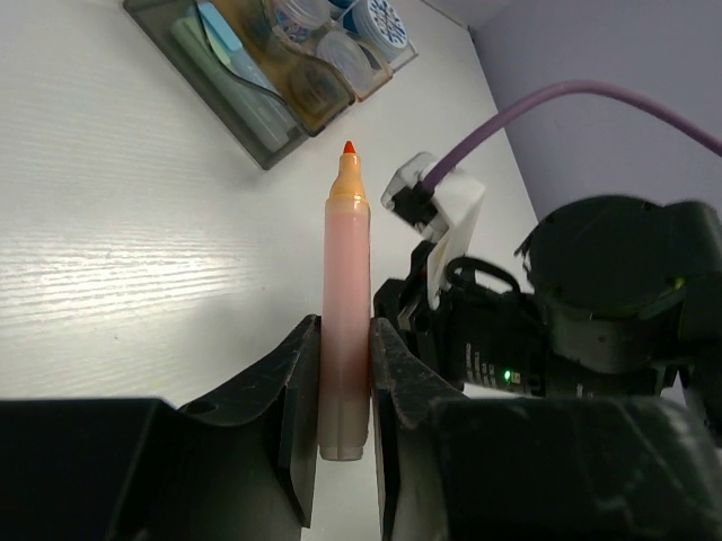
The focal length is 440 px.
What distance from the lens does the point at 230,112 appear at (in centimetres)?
34.5

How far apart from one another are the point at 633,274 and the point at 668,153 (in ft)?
2.160

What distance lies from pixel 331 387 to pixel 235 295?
21.2 centimetres

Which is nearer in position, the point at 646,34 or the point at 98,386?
the point at 98,386

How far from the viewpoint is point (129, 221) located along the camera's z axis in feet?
0.883

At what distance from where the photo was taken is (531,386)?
0.760ft

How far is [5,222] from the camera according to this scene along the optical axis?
0.225 m

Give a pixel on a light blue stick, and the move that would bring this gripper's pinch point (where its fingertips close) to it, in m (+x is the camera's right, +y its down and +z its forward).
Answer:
(220,28), offset (-0.107, -0.212, 0.195)

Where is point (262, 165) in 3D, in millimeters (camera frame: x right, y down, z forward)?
(-82, -90, 355)

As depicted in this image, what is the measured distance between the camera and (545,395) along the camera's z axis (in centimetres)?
23.2

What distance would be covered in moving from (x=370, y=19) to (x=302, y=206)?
0.639 feet

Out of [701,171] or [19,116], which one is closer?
[19,116]

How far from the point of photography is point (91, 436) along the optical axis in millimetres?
33

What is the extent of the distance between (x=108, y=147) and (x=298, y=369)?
25.1 centimetres

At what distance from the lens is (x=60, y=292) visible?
0.233 m

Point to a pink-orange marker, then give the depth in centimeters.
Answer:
[344, 271], 13.1 centimeters

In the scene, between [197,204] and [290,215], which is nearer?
[197,204]

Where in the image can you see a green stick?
(243,96)

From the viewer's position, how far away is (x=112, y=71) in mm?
293

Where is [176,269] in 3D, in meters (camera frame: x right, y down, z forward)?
(-0.120, -0.004, 0.281)
